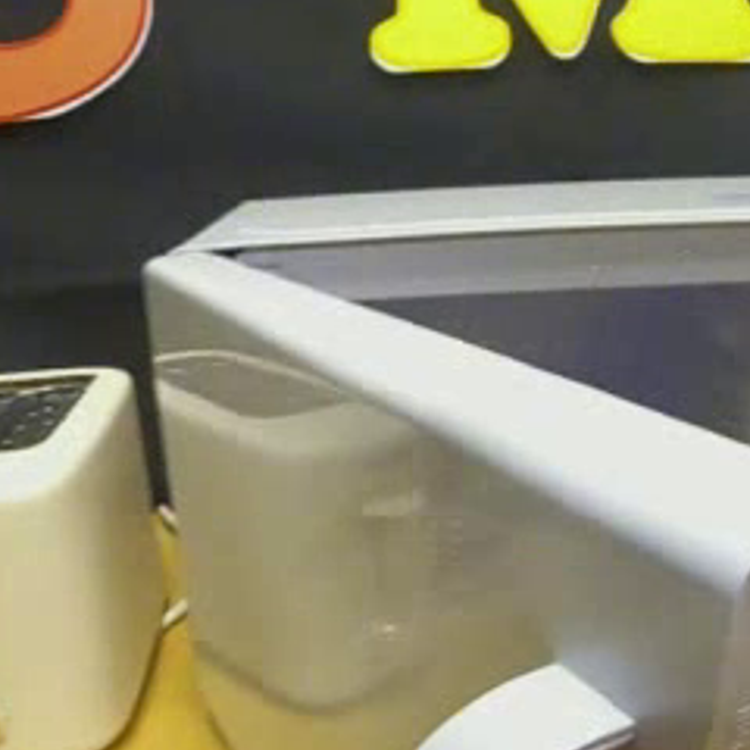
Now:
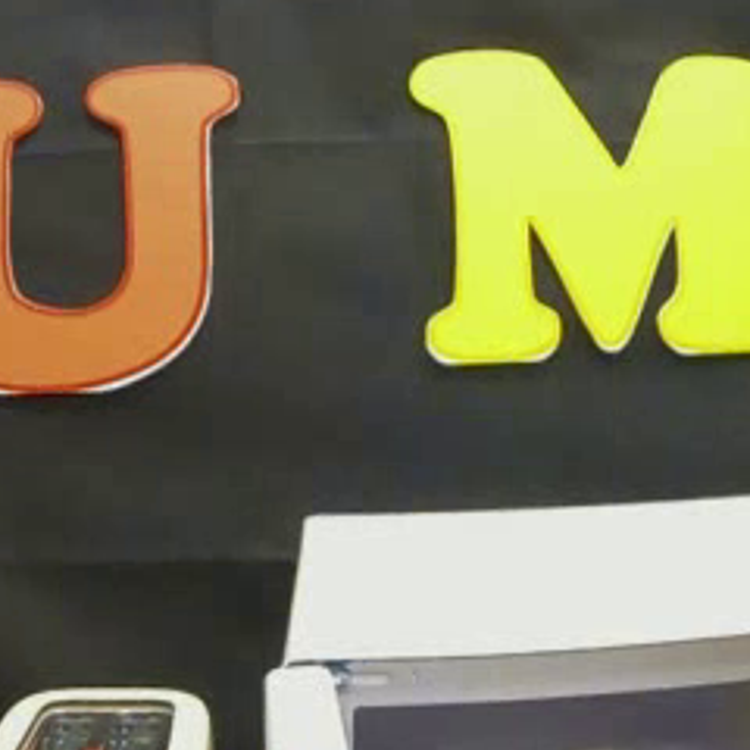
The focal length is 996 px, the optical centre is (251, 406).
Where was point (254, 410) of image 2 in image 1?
[204, 129]
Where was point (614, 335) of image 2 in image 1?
[566, 43]
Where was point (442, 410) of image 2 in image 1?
[393, 119]
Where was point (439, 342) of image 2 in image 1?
[384, 50]
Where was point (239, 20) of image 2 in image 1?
out of view
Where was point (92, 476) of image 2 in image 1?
[44, 209]
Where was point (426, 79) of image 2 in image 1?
out of view
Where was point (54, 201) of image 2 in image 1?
out of view
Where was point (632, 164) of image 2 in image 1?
out of view
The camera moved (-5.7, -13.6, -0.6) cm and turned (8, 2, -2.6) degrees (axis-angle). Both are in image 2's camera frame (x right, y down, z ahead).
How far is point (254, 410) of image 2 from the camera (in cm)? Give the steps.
Match in image 1: (204, 129)
Lens distortion: too large to triangulate
Depth ≈ 75.8 cm
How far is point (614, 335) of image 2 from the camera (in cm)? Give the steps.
Match in image 1: (566, 43)
Lens distortion: too large to triangulate
Depth ≈ 76.1 cm
